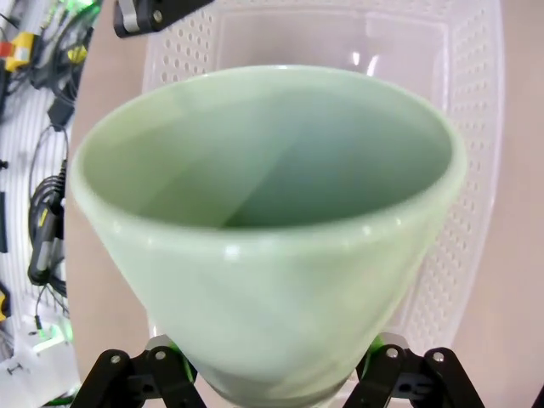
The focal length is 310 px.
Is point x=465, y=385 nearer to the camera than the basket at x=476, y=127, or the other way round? point x=465, y=385
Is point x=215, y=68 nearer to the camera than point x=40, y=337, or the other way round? point x=215, y=68
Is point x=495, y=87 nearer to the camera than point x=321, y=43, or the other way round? point x=495, y=87
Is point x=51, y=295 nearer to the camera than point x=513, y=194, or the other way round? point x=513, y=194
